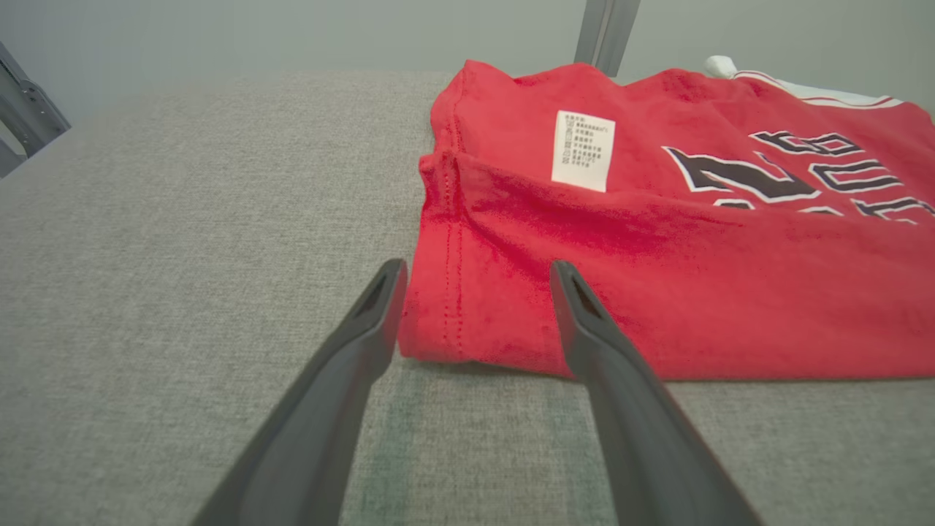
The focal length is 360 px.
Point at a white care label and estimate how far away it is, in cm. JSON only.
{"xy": [582, 130], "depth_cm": 15.0}
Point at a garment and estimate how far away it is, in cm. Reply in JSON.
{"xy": [745, 239], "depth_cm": 15.5}
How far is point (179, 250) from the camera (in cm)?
16.2
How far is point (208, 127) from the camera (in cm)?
23.8
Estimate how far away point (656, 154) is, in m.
0.201
